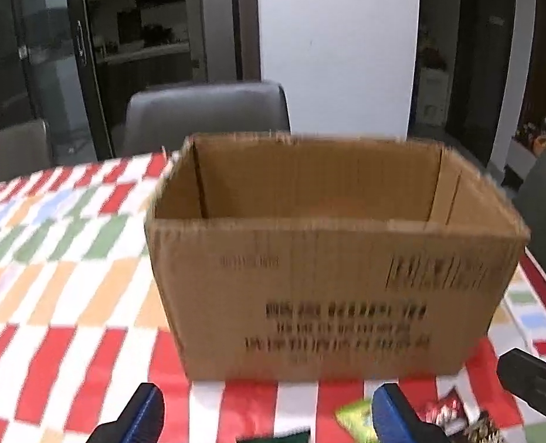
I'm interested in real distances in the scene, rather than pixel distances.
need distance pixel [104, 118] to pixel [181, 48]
6.1 ft.

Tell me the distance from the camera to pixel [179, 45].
9.8 ft.

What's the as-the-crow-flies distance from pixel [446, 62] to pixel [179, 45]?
8.3 ft.

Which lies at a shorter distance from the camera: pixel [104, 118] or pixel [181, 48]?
Pixel [104, 118].

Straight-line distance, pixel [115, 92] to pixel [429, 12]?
10.9 ft.

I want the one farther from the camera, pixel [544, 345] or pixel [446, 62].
Pixel [446, 62].

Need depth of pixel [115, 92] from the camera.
10.6 ft.

